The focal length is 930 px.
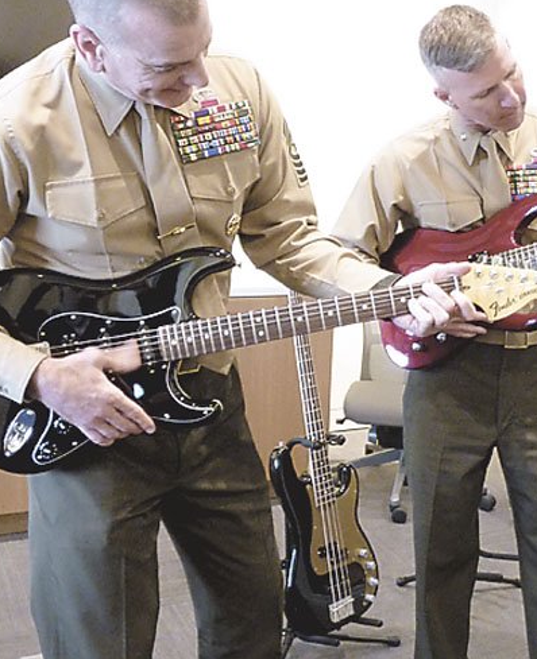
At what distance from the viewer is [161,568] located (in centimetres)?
302

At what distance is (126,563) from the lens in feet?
5.02

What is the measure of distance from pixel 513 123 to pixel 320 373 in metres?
1.96

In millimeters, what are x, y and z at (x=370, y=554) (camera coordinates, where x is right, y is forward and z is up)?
(262, 2377, -582)

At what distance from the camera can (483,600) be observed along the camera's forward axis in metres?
2.78

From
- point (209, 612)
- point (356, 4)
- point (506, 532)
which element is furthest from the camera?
point (356, 4)

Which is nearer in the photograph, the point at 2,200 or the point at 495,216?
the point at 2,200

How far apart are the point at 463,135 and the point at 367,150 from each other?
7.81 feet

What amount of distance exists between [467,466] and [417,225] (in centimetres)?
51

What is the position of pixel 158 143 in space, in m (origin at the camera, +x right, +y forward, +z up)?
(-0.17, 1.49, 0.29)

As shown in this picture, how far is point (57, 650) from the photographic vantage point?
5.11 ft

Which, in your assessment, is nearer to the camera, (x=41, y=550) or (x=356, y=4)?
(x=41, y=550)

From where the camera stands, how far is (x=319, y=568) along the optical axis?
2312 millimetres

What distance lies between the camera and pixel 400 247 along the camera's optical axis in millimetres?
1946

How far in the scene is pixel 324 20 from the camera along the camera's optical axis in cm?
403

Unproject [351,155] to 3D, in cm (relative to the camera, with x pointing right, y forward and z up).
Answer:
(37, 418, 77)

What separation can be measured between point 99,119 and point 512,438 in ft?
3.27

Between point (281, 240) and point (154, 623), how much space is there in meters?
0.72

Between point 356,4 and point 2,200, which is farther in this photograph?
point 356,4

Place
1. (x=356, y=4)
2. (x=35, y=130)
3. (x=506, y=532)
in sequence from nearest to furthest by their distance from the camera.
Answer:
(x=35, y=130) → (x=506, y=532) → (x=356, y=4)

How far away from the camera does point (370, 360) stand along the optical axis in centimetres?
378

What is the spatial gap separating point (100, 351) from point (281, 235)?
44cm

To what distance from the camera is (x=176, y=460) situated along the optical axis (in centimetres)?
155
